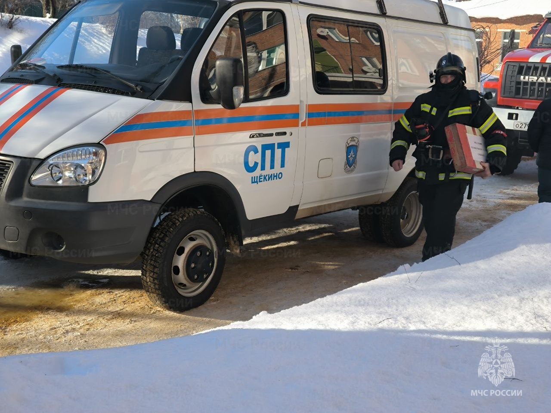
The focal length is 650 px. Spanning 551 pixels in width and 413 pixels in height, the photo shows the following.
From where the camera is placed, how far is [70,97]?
4.33 m

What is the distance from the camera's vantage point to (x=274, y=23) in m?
4.96

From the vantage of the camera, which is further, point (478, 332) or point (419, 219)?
point (419, 219)

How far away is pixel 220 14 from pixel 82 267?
2549mm

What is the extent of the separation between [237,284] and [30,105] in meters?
2.21

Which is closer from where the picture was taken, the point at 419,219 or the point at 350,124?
the point at 350,124

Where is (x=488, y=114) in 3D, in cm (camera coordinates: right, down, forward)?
(181, -78, 548)

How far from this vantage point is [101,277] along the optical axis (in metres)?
5.50

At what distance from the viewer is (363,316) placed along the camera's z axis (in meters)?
3.36

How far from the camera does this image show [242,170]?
4781 mm

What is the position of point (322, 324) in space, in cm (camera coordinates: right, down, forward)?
(24, 59, 324)

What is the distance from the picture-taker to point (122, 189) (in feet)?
13.5

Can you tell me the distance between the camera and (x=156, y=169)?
13.9 ft

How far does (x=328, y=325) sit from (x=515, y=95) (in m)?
9.70

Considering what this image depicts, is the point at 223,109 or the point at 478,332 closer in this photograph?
the point at 478,332

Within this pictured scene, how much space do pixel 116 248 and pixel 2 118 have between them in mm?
1165

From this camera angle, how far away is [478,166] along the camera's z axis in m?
5.32

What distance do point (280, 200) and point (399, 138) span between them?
4.36ft

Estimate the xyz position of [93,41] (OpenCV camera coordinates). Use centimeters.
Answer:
(-146, -132, 519)

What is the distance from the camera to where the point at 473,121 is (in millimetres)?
5516

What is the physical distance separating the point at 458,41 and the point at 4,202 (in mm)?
5157

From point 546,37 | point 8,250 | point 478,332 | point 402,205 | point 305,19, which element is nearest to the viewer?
point 478,332

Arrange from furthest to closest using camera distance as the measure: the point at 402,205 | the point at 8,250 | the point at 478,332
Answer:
the point at 402,205 → the point at 8,250 → the point at 478,332
